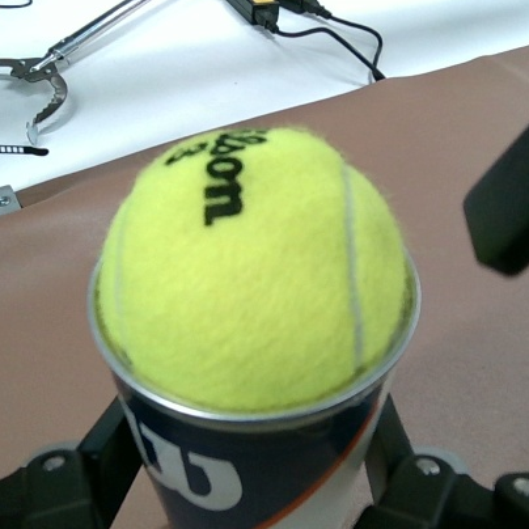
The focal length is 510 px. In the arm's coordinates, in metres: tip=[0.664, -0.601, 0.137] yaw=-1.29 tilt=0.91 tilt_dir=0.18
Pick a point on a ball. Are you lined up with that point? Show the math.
Ball: at (252, 280)
Spot straight below the gripper: (255, 433)
Error right in the image ≈ -0.007 m
Error up in the image ≈ -0.020 m (as if seen from straight overhead; perspective puts the point's pixel above the landing spot)
Image right, in the arm's axes = (cos(yaw), sin(yaw)) = (cos(-1.29), sin(-1.29)) = (0.277, -0.961)
Image up, in the arm's axes = (-sin(yaw), cos(yaw)) = (0.961, 0.277)
Move = error right · image right + error up · image up = -0.007 · (0.277, -0.961) + (-0.020) · (0.961, 0.277) = (-0.021, 0.001) m
New position = tip + move = (0.664, -0.601) + (-0.021, 0.001) = (0.643, -0.600) m
Distance to move = √((-0.021)² + 0.001²) = 0.021 m
Lined up (within 0.02 m)? 0.021 ≥ 0.02, so no
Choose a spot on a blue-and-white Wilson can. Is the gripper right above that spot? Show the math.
Blue-and-white Wilson can: at (244, 481)
Spot straight below the gripper: (255, 433)
Error right in the image ≈ -0.005 m
Error up in the image ≈ -0.035 m
Image right, in the arm's axes = (cos(yaw), sin(yaw)) = (cos(-1.29), sin(-1.29)) = (0.277, -0.961)
Image up, in the arm's axes = (-sin(yaw), cos(yaw)) = (0.961, 0.277)
Move = error right · image right + error up · image up = -0.005 · (0.277, -0.961) + (-0.035) · (0.961, 0.277) = (-0.035, -0.005) m
New position = tip + move = (0.664, -0.601) + (-0.035, -0.005) = (0.629, -0.606) m
Distance to move = √((-0.035)² + (-0.005)²) = 0.035 m
Lined up (within 0.02 m)? 0.035 ≥ 0.02, so no
